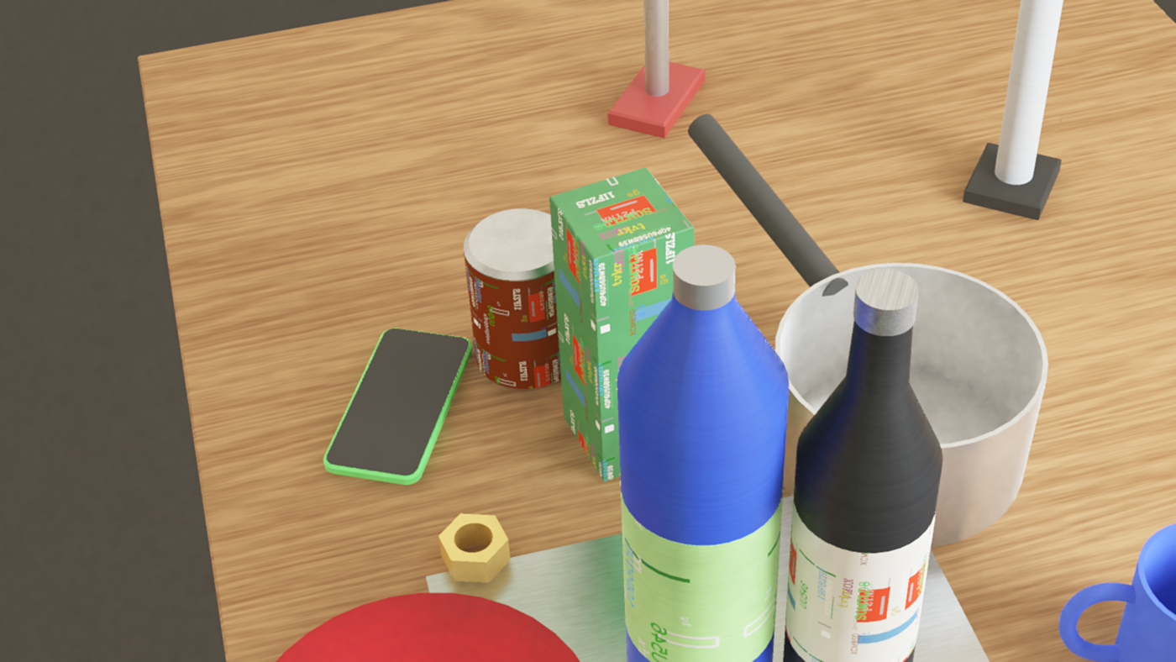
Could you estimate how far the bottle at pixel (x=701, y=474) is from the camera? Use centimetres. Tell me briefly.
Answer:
Roughly 87.3 centimetres from the viewpoint.
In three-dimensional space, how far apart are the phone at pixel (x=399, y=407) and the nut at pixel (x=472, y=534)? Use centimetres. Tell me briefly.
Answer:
It comes to 13.1 centimetres.
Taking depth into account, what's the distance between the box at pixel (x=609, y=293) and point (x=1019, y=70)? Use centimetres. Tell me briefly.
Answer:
Best guess: 42.0 centimetres.
